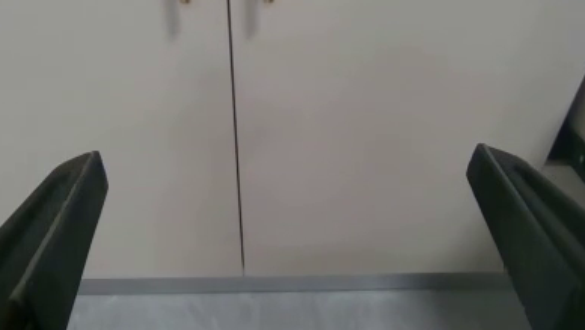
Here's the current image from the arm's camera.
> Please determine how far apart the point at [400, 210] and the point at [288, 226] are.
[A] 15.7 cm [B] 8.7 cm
A
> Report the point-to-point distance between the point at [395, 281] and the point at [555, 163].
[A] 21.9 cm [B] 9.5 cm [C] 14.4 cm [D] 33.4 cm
D
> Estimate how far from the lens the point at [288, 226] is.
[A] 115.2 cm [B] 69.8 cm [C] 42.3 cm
B
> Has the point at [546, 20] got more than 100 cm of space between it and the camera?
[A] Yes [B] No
B
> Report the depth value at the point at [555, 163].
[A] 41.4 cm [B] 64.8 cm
B
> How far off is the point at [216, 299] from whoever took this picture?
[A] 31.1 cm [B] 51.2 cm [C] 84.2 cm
C
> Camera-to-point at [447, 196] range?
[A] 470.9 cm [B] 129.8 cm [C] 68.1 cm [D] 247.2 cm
C
